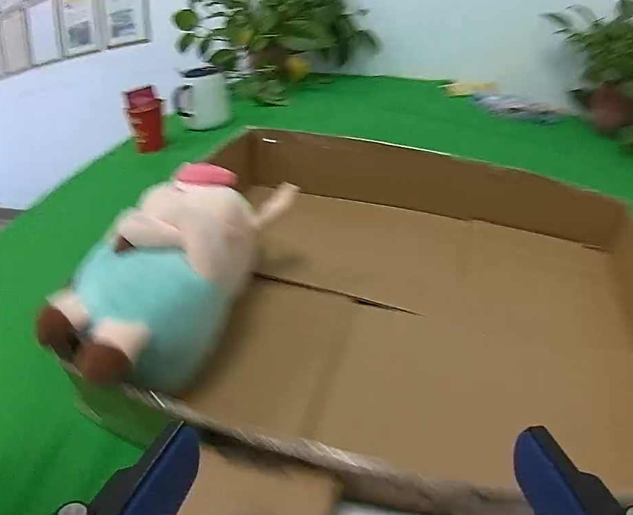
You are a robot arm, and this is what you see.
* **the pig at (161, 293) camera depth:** 22 cm.
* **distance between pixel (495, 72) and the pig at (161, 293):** 114 cm.
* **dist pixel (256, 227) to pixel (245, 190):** 20 cm.
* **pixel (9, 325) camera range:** 33 cm.
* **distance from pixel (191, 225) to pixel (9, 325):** 25 cm.
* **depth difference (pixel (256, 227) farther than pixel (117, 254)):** 7 cm.
